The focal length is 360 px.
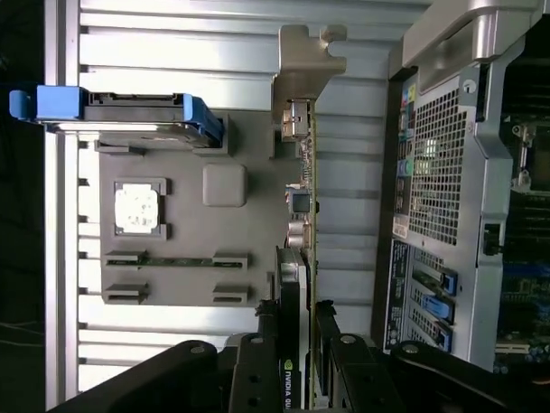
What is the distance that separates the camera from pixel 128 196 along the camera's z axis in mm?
362

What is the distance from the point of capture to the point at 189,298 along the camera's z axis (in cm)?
38.5

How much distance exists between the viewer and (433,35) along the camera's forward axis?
260 millimetres

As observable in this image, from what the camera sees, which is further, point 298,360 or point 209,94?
point 209,94

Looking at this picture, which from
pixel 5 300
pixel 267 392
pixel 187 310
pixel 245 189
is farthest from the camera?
pixel 5 300

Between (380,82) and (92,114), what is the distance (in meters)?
0.282

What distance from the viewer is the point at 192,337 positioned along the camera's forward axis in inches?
15.50

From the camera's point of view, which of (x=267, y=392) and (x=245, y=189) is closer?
(x=267, y=392)

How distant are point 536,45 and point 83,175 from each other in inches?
18.18

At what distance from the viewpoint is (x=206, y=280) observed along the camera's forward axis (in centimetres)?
38.3

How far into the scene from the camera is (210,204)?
239 mm

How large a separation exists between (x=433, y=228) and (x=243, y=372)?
23.5 centimetres

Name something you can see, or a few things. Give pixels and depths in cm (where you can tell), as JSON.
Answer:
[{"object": "hard drive", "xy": [133, 107], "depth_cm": 22.4}, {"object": "case", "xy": [439, 166], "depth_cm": 27.4}, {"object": "gpu", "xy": [303, 212]}, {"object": "table", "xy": [187, 40], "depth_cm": 37.1}, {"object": "fixture", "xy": [259, 239], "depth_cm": 38.3}]

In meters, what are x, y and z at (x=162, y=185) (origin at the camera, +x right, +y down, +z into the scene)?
(-0.116, -0.021, 0.366)

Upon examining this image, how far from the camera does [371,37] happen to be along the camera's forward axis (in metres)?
0.371

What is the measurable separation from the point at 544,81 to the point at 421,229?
0.214m

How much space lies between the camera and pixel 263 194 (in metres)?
0.380

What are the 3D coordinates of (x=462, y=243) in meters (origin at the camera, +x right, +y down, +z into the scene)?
(0.125, 0.025, 0.236)
